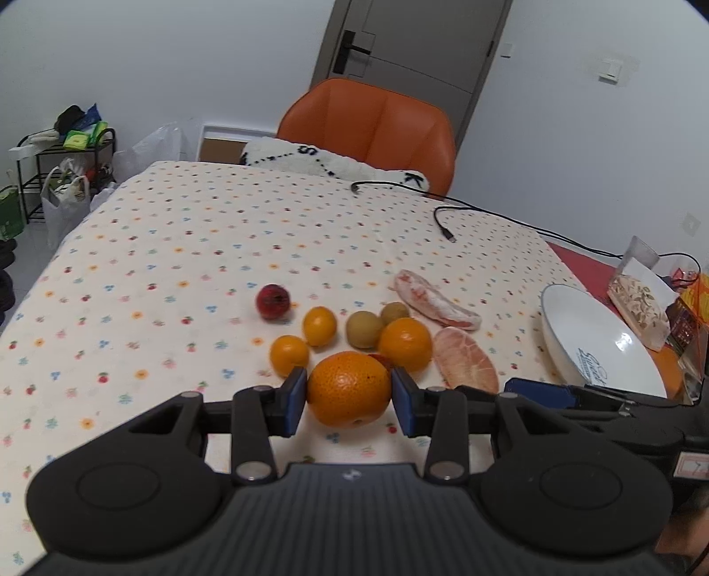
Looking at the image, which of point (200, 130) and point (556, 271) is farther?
point (200, 130)

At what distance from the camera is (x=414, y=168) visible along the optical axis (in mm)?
811

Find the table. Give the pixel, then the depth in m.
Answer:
[186, 247], 0.265 m

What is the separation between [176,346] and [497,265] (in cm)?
38.5

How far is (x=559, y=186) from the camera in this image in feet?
3.355

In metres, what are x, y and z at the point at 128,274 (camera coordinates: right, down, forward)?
(-0.178, -0.018, 0.220)

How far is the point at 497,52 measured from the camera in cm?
128.7

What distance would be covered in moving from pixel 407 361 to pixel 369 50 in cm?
163.3

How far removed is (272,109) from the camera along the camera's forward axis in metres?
1.411

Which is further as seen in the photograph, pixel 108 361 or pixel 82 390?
pixel 108 361

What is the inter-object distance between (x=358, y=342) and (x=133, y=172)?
59.54 inches

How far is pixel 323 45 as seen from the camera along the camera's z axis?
122.8 centimetres

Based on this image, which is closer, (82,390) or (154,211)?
(82,390)

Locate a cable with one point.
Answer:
[447, 233]

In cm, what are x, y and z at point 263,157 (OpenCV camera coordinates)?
(-21.3, -33.5, 72.8)

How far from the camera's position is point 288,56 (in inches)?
49.03

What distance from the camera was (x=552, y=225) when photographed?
1063 mm

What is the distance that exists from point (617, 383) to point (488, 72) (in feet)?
5.850

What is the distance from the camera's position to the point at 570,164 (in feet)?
3.130
